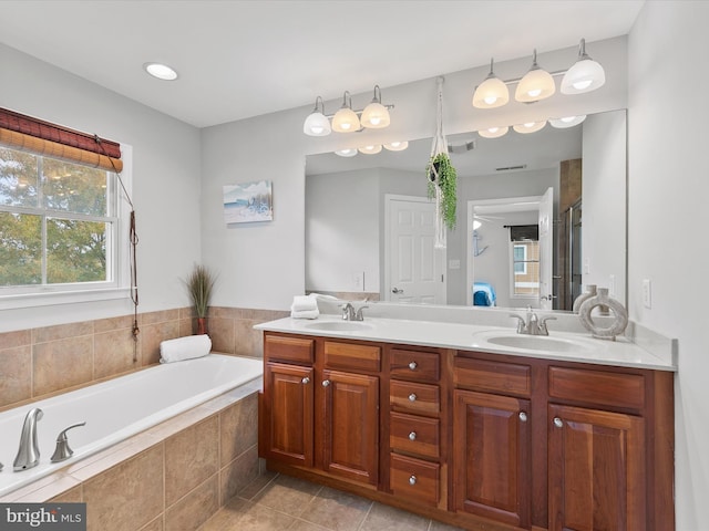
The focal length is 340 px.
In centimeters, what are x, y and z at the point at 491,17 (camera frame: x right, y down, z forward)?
(66, -121, 163)

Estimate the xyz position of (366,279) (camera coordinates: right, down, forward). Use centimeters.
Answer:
(8, 10, 238)

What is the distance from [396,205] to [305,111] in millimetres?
1031

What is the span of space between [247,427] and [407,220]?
1646 mm

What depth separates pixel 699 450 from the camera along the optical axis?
3.62 ft

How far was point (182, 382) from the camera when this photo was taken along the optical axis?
2.57 m

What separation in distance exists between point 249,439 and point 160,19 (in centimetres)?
232

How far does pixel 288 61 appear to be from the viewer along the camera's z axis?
198 centimetres

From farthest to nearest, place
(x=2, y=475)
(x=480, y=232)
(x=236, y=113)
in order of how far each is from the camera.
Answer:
(x=236, y=113) → (x=480, y=232) → (x=2, y=475)

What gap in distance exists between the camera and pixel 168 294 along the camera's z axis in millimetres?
2709

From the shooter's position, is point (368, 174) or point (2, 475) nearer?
point (2, 475)

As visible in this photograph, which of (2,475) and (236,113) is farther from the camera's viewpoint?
(236,113)

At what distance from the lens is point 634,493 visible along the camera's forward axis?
1.32 m

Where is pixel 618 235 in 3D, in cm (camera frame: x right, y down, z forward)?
(138, -16, 177)

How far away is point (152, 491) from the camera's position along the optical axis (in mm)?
1482

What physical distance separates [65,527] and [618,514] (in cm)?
209

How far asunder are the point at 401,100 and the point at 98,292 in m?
2.39

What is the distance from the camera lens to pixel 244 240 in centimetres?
280

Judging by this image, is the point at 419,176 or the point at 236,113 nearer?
the point at 419,176

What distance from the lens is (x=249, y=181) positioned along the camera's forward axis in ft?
9.04

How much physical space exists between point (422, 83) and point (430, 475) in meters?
2.28

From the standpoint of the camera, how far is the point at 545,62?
1.91 metres

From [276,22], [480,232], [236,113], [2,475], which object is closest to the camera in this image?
[2,475]
